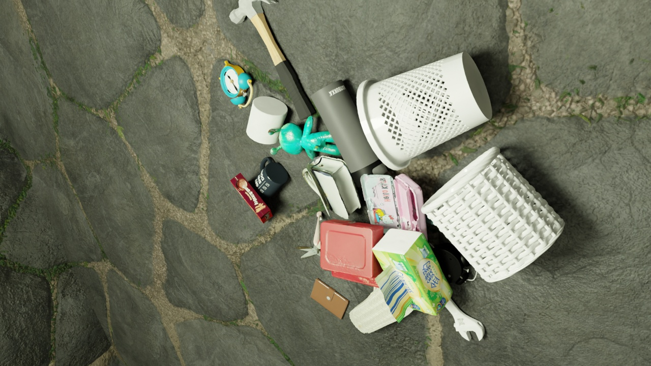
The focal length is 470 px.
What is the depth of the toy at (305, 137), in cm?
117.3
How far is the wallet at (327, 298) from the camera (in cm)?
140.1
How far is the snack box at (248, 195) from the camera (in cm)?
134.7
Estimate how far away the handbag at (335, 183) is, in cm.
118.3
